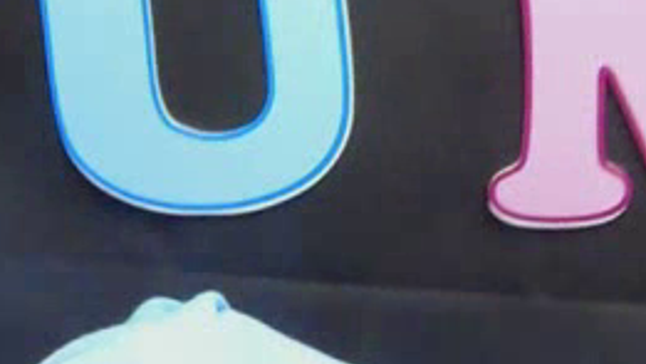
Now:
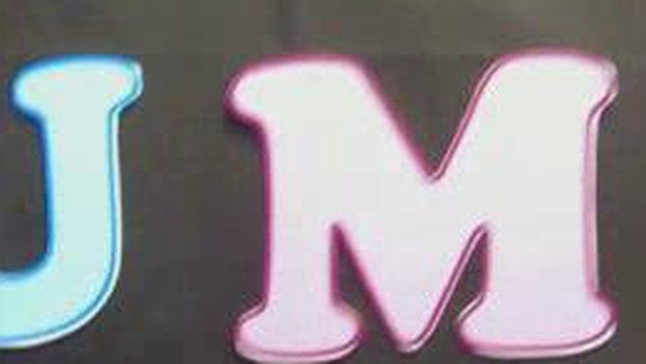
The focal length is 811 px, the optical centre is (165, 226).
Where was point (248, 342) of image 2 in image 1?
[504, 204]
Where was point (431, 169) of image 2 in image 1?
out of view
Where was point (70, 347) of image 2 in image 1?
[296, 213]
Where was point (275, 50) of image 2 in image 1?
out of view
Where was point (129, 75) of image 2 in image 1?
out of view
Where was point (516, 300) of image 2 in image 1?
out of view
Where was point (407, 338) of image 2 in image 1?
out of view
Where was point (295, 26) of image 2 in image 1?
out of view
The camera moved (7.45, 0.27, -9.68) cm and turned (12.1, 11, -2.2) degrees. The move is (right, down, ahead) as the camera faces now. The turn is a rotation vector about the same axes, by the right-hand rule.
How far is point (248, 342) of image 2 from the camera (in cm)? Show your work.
Match in image 1: (504, 204)
Lens distortion: too large to triangulate
Estimated depth ≈ 74.6 cm
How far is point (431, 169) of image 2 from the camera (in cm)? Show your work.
Match in image 1: out of view, so can't triangulate
Estimated depth ≈ 70.0 cm
